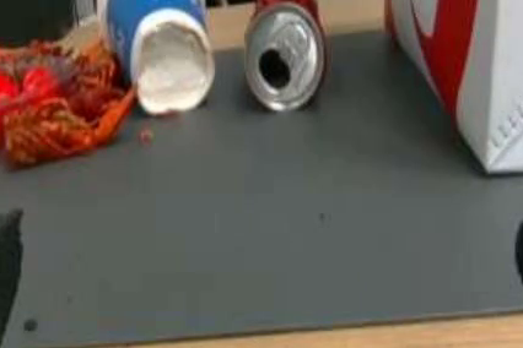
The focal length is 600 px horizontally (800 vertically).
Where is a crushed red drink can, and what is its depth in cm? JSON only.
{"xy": [286, 54], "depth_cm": 39.9}
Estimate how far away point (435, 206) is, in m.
0.266
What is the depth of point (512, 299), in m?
0.204
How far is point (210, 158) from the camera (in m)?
0.352
